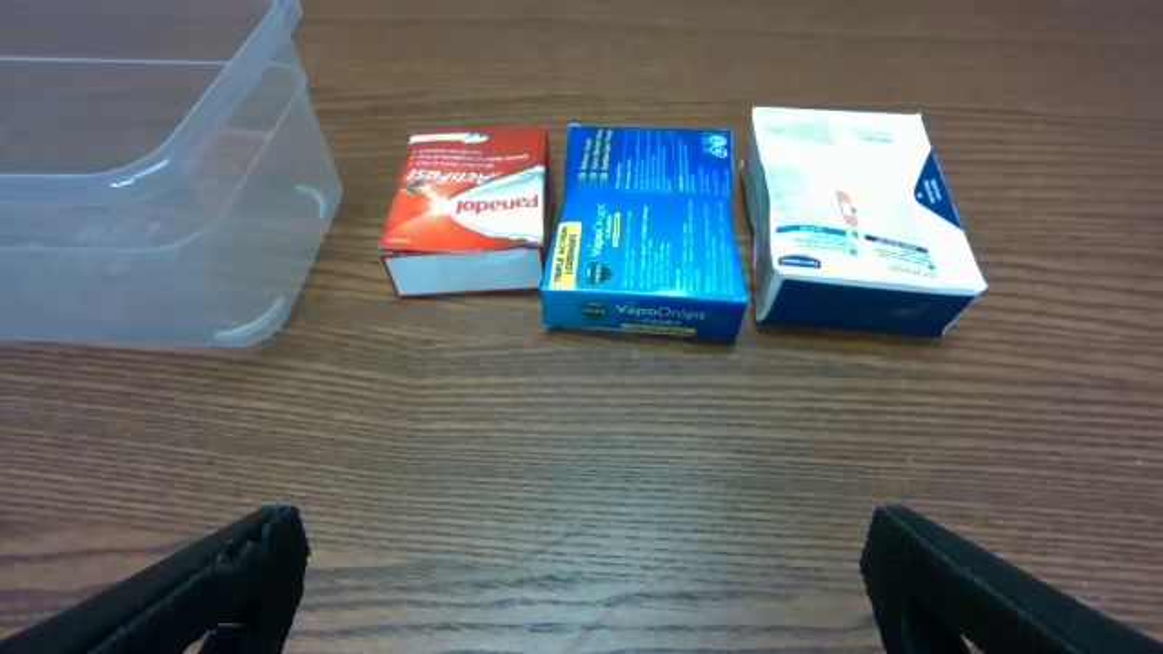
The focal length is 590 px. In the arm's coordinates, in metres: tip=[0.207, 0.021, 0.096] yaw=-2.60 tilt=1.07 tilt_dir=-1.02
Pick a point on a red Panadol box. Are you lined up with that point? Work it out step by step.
Red Panadol box: pixel (462, 242)
Where the gripper would land if it went straight down: (580, 646)
Error right in the picture ~ -0.050 m
Error up in the picture ~ 0.149 m
Picture right, in the arm's axes = (cos(yaw), sin(yaw)) = (cos(-2.60), sin(-2.60)) = (-0.857, -0.516)
Picture up, in the arm's axes = (-sin(yaw), cos(yaw)) = (0.516, -0.857)
Move = error right * picture right + error up * picture up = -0.050 * (-0.857, -0.516) + 0.149 * (0.516, -0.857) = (0.120, -0.102) m
Goal = tip + move = (0.207, 0.021) + (0.120, -0.102) = (0.327, -0.081) m
Length of the move = sqrt(0.120**2 + (-0.102)**2) = 0.157 m
Lined up (within 0.02 m)? 0.157 >= 0.02, so no
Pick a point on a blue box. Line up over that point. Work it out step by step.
Blue box: pixel (644, 269)
Where the gripper would land if it went straight down: (580, 646)
Error right in the picture ~ 0.025 m
Error up in the picture ~ 0.131 m
Picture right, in the arm's axes = (cos(yaw), sin(yaw)) = (cos(-2.60), sin(-2.60)) = (-0.857, -0.516)
Picture up, in the arm's axes = (-sin(yaw), cos(yaw)) = (0.516, -0.857)
Move = error right * picture right + error up * picture up = 0.025 * (-0.857, -0.516) + 0.131 * (0.516, -0.857) = (0.046, -0.125) m
Goal = tip + move = (0.207, 0.021) + (0.046, -0.125) = (0.253, -0.104) m
Length of the move = sqrt(0.046**2 + (-0.125)**2) = 0.133 m
Already lined up (within 0.02 m)? 0.133 >= 0.02, so no
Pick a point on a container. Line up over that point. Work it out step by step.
Container: pixel (171, 191)
Where the gripper would land if it went straight down: (580, 646)
Error right in the picture ~ -0.127 m
Error up in the picture ~ 0.113 m
Picture right, in the arm's axes = (cos(yaw), sin(yaw)) = (cos(-2.60), sin(-2.60)) = (-0.857, -0.516)
Picture up, in the arm's axes = (-sin(yaw), cos(yaw)) = (0.516, -0.857)
Move = error right * picture right + error up * picture up = -0.127 * (-0.857, -0.516) + 0.113 * (0.516, -0.857) = (0.167, -0.031) m
Goal = tip + move = (0.207, 0.021) + (0.167, -0.031) = (0.374, -0.010) m
Length of the move = sqrt(0.167**2 + (-0.031)**2) = 0.170 m
Already lined up (within 0.02 m)? 0.170 >= 0.02, so no
